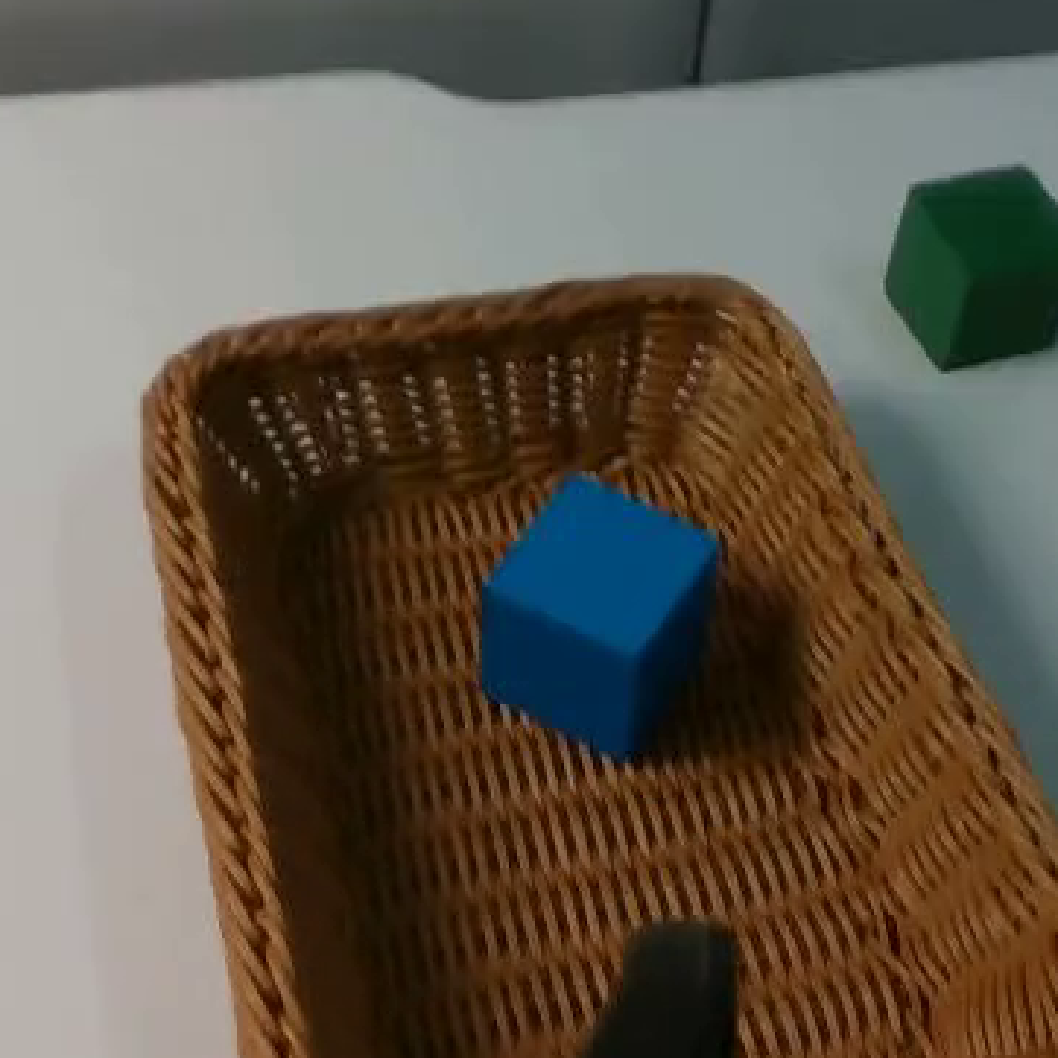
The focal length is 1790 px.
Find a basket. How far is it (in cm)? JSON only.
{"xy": [954, 755], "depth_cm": 47.1}
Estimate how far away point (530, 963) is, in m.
0.47
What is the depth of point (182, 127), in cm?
70.0
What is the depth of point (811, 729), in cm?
52.7
